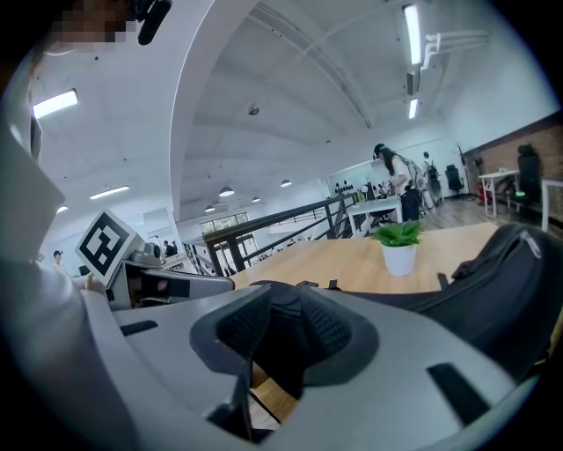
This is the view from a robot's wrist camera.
| viewer distance to the spot at x=259, y=128 (metres) | 3.43 |
| sensor-to-spot at x=175, y=165 distance (metres) | 1.58 |
| distance from the spot at x=282, y=258 to the spot at x=369, y=255 (metres) | 0.47 |
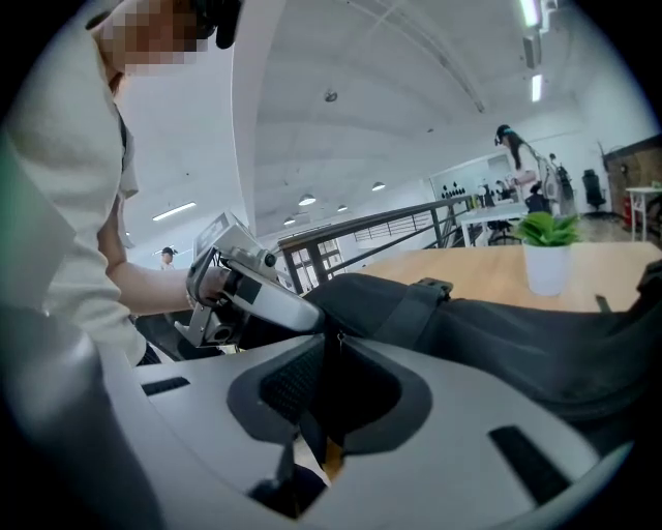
| viewer distance to the spot at x=341, y=136 (metres) | 3.56 |
| sensor-to-spot at x=288, y=119 distance (metres) | 2.52 |
| distance from the spot at x=320, y=150 to the spot at x=331, y=304 (metres) | 5.02 |
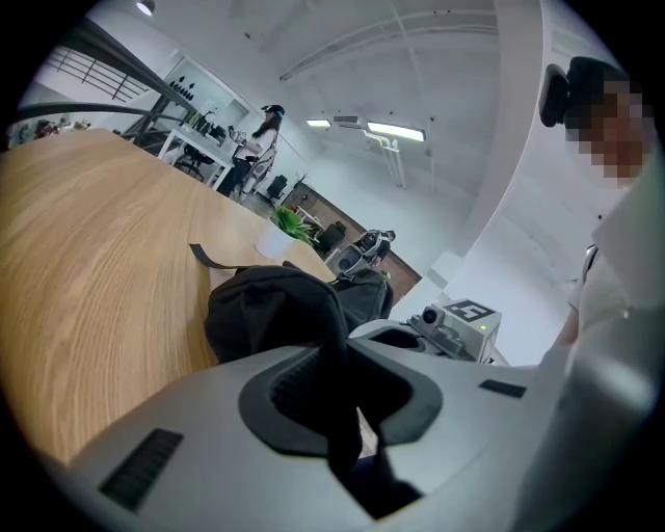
| viewer distance to the spot at x=427, y=244 (metres) | 2.82 |
| sensor-to-spot at x=402, y=297 distance (metres) | 2.87 |
| distance from the spot at x=402, y=297 to the spot at x=239, y=157 (metres) | 3.44 |
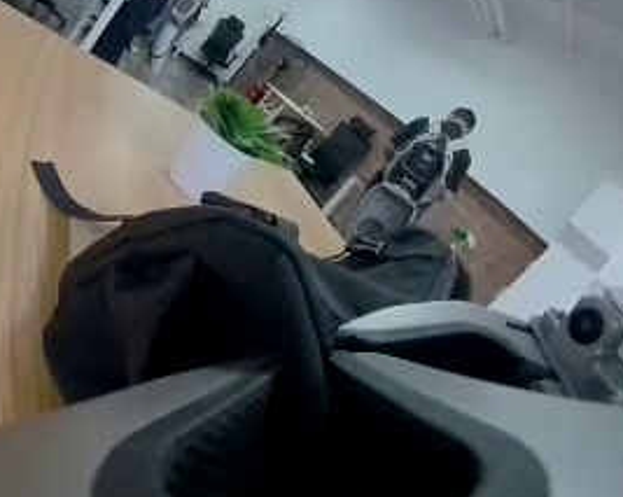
| viewer distance to the spot at x=479, y=115 (metres) | 3.03 |
| sensor-to-spot at x=430, y=262 distance (metres) | 0.40 |
| distance from the spot at x=479, y=115 to the spot at x=547, y=206 (metres) | 1.07 |
